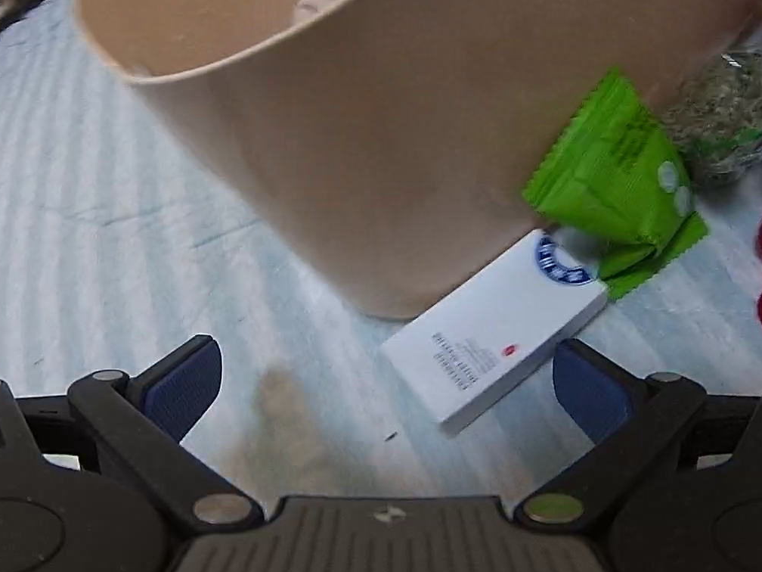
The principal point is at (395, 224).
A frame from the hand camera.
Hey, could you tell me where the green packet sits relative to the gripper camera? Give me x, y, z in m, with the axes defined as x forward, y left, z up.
(0.142, -0.059, 0.008)
